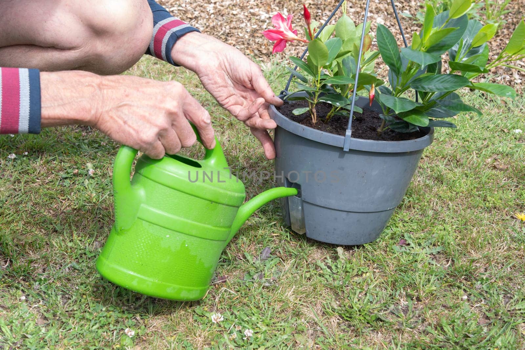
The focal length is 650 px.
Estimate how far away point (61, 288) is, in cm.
98.8
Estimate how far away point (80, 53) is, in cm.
103.6
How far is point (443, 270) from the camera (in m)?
1.057
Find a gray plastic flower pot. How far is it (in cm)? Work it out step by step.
Pixel: (342, 181)
Edge pixels: (275, 174), (408, 185)
Size in the image = sqrt((408 - 275)**2 + (185 - 174)**2) = 133 px
Actual size ~ 20.5 cm
Depth = focal length * actual size / size in the image = 650 * 20.5 / 133 = 100.2 cm
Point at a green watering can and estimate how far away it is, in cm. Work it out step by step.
Pixel: (174, 222)
Edge pixels: (111, 280), (229, 170)
Size in the image = sqrt((229 - 111)**2 + (280 - 170)**2) = 161 px
Actual size ~ 21.5 cm
Depth = focal length * actual size / size in the image = 650 * 21.5 / 161 = 86.8 cm
